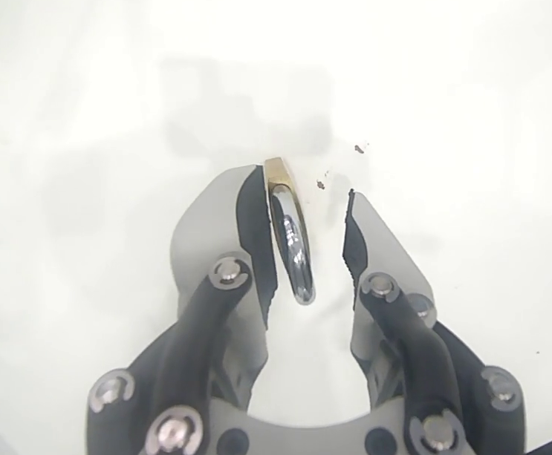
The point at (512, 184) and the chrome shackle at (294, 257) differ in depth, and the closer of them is the chrome shackle at (294, 257).
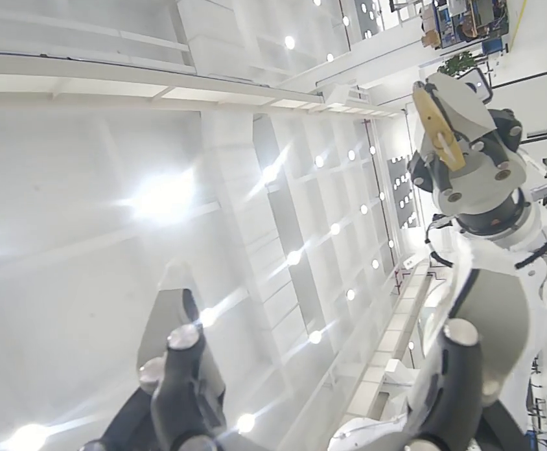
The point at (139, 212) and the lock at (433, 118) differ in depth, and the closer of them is the lock at (433, 118).
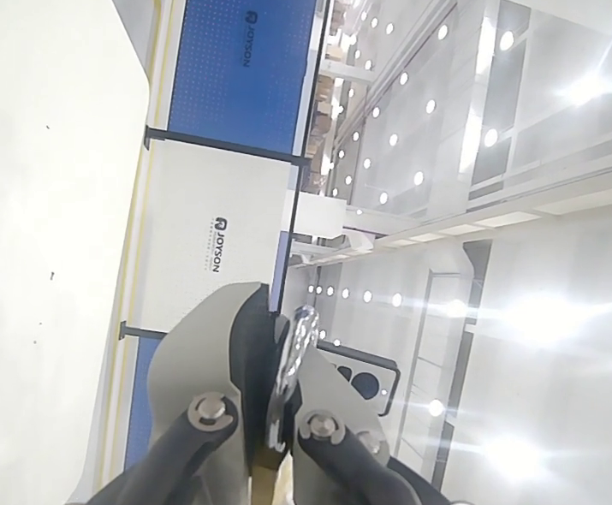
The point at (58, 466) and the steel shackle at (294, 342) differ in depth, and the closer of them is the steel shackle at (294, 342).
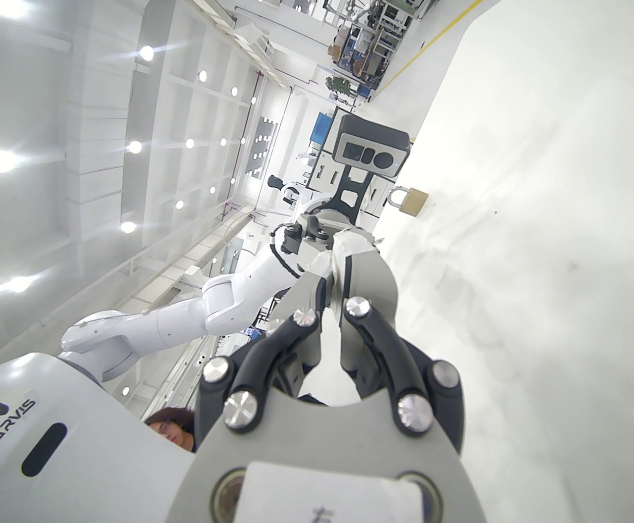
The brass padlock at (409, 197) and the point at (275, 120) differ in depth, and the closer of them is the brass padlock at (409, 197).
